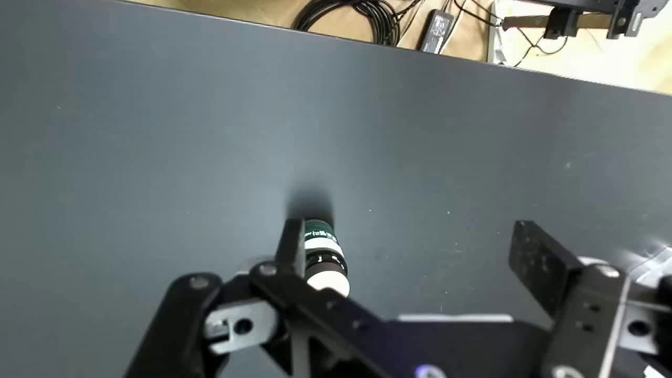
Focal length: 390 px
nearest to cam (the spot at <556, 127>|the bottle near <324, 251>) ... The bottle near <324, 251>.
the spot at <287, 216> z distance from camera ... 51.3cm.
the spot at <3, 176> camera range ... 42.1cm.
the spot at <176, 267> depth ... 51.1cm.
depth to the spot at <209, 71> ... 41.8cm.
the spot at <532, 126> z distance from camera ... 53.1cm.
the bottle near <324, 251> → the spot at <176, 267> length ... 21.0cm.
